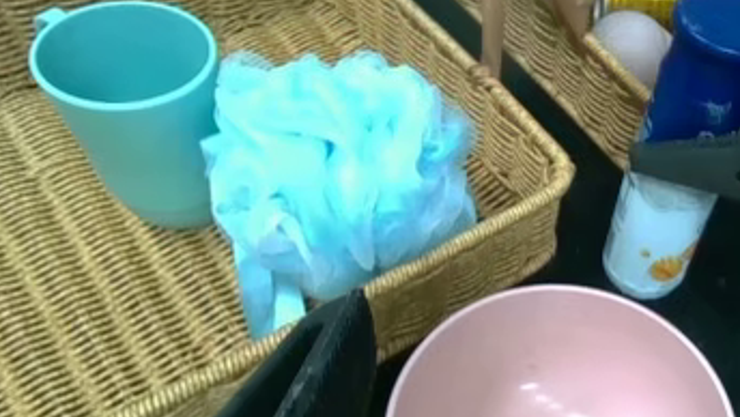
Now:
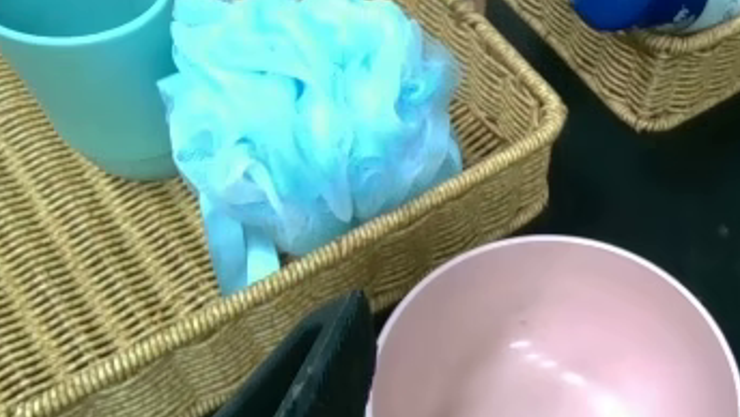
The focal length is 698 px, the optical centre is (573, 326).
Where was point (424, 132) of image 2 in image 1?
[443, 188]
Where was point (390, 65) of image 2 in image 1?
[412, 127]
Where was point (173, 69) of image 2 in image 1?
[214, 130]
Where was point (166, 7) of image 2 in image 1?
[211, 74]
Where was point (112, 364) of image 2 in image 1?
[151, 401]
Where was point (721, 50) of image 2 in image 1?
hidden
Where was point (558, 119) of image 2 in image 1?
[566, 176]
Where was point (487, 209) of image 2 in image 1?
[498, 259]
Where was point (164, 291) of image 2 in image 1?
[196, 332]
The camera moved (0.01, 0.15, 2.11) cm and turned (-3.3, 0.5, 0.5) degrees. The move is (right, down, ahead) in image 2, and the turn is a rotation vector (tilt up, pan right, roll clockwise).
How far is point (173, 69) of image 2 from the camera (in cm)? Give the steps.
Same point in image 1: (214, 130)
Lens distortion: small
Corrected for the turn = (214, 130) rotated by (3.3, -0.5, -0.5) degrees = (198, 88)
Shift in x = 198 - 173 = 25 px
Pixels from centre = 198 - 573 = -375 px
Depth = (focal length * move right - pixels from centre * move ahead) / shift = (698 * 0.01 - (-375) * 2.11) / 25 = (6.98 - (-791.25)) / 25 = 798.23 / 25 = 31.9 cm
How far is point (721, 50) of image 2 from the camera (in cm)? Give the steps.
Same point in image 1: hidden, so can't triangulate
Estimated depth ~ 41.9 cm
